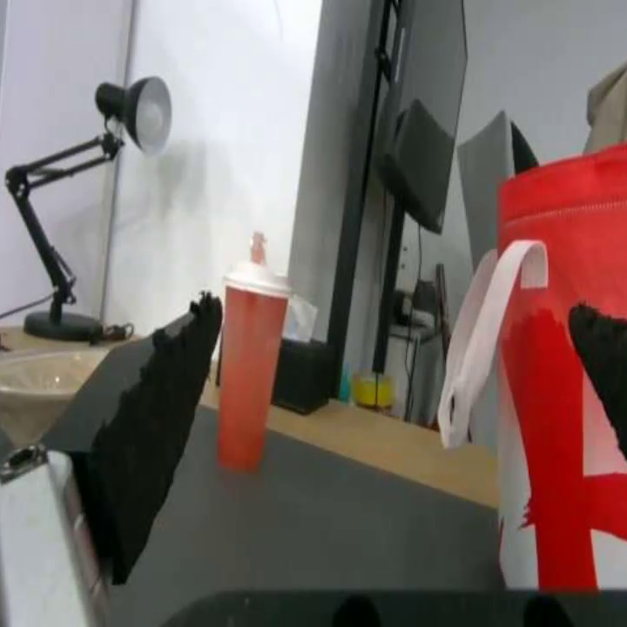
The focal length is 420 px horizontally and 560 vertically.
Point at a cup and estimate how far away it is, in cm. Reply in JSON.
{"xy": [255, 290], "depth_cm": 50.3}
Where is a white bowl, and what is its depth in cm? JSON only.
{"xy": [23, 399], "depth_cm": 40.6}
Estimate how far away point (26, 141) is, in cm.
117.3
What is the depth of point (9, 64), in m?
1.187
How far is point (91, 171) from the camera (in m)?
1.107
